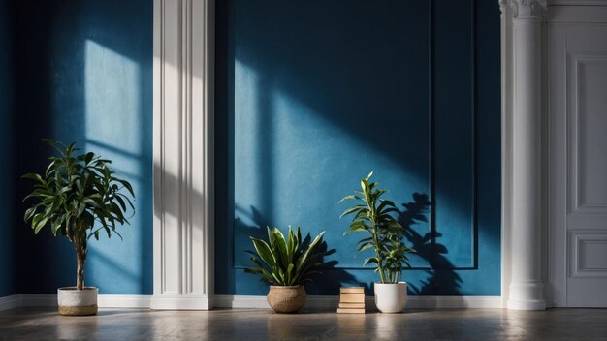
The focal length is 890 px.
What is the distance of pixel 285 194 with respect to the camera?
23.5 ft

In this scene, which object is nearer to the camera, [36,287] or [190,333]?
[190,333]

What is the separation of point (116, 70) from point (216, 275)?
187 centimetres

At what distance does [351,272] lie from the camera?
7.10m

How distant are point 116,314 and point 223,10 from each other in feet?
8.46

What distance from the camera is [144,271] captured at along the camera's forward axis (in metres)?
7.18

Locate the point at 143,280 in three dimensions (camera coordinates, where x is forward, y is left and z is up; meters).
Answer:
(7.18, 1.30, -0.89)

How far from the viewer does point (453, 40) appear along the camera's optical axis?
7133 millimetres

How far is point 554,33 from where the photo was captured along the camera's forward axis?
281 inches

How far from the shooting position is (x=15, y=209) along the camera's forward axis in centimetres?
730

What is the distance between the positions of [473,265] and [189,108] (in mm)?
2590

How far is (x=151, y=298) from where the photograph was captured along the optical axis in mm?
7070

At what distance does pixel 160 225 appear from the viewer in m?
7.07

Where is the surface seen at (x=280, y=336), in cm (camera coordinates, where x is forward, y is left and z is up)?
(559, 14, -105)

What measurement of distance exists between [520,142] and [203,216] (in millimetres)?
2575

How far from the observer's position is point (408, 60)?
714 centimetres

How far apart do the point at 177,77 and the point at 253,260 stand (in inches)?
62.4

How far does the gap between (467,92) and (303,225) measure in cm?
170

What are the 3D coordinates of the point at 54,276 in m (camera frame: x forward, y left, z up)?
(7.28, 2.04, -0.87)

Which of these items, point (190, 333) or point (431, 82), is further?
point (431, 82)

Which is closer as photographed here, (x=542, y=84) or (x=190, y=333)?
(x=190, y=333)
